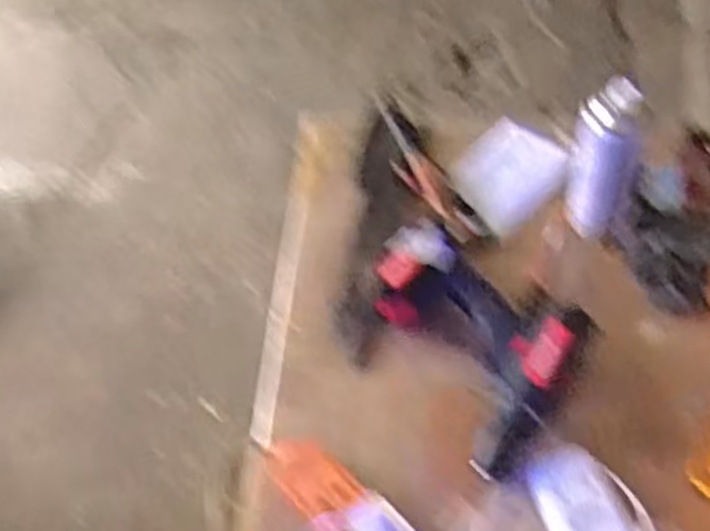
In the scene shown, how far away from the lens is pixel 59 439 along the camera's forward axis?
165.6 centimetres

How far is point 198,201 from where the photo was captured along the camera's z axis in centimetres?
204.8

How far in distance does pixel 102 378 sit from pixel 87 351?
0.259ft

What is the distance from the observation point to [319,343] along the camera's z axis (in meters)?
0.889

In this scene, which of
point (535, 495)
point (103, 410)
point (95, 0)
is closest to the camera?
point (535, 495)

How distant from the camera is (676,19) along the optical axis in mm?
2478

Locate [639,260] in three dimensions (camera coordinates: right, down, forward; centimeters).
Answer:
(29.8, -0.5, 90.8)

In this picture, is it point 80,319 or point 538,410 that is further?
point 80,319

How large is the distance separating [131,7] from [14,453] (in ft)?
4.909

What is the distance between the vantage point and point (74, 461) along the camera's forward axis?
64.16 inches

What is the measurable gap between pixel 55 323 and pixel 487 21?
1.345 metres

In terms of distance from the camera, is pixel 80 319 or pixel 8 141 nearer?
pixel 80 319

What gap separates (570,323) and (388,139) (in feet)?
1.084

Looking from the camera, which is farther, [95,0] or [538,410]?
[95,0]

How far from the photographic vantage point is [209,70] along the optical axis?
7.627 feet

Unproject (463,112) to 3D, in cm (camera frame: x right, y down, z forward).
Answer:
(30.0, -42.5, 242.2)

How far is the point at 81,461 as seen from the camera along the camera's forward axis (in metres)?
1.632

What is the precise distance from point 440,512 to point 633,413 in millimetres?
218

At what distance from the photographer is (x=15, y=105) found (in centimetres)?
234.3

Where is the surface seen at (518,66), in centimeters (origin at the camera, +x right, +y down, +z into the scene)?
(45.1, -55.0, 241.1)

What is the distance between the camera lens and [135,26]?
254.9 cm

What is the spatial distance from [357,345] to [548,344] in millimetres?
191

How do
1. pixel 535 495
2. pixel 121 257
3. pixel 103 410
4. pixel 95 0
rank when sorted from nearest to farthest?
pixel 535 495 < pixel 103 410 < pixel 121 257 < pixel 95 0
